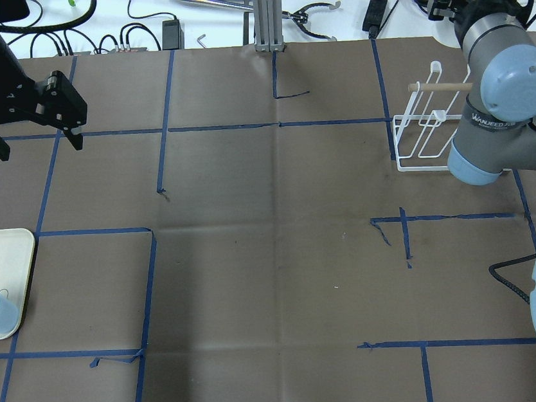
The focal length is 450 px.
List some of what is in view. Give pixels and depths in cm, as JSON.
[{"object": "aluminium frame post", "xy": [267, 13], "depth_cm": 97.0}, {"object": "black power adapter", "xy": [173, 35], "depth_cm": 120.5}]
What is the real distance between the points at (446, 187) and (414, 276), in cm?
20.6
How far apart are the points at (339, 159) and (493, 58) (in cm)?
43.1
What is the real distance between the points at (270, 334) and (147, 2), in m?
1.031
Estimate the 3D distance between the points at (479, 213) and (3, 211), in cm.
96.4
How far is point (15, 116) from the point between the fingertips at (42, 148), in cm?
8.2
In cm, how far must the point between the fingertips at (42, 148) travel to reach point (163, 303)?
37.2
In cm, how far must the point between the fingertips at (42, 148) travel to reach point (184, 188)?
39.1
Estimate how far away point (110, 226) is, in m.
0.904
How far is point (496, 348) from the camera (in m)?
0.767
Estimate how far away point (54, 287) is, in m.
0.859
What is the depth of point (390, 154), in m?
0.935
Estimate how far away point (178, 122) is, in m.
0.998
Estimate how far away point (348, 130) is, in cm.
96.2
